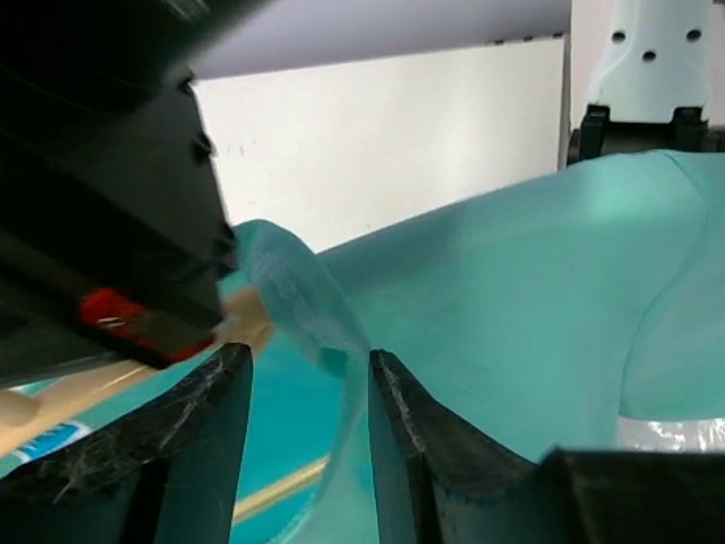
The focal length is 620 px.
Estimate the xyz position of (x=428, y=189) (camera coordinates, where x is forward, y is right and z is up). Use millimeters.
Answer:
(583, 61, 77)

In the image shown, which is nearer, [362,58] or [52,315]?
[52,315]

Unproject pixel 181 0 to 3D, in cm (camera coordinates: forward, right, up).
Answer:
(6.3, -1.9, 2.8)

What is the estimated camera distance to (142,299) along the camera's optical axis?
0.076 m

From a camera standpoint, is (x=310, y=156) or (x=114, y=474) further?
(x=310, y=156)

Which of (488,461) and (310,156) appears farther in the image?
(310,156)

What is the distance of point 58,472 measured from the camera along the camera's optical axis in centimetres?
7.1

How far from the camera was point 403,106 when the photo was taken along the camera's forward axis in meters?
0.650

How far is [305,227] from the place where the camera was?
60.0 cm

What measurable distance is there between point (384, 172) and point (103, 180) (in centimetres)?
55.3

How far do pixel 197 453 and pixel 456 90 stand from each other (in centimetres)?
60.1

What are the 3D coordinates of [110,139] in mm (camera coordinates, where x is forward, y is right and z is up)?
(70, -29, 15)

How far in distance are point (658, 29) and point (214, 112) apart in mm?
527

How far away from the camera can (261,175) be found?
658mm

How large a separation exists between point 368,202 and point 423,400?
1.625 feet

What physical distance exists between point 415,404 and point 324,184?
1.745ft

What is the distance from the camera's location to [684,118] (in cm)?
35.4

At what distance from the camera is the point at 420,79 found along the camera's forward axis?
666mm

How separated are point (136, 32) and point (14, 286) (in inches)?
1.25

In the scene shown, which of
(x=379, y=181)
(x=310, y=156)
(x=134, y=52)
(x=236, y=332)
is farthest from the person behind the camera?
(x=310, y=156)

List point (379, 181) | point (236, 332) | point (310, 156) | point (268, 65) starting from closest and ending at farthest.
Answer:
point (236, 332), point (379, 181), point (310, 156), point (268, 65)

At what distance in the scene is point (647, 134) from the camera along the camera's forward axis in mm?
366

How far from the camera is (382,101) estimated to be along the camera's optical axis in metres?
0.663
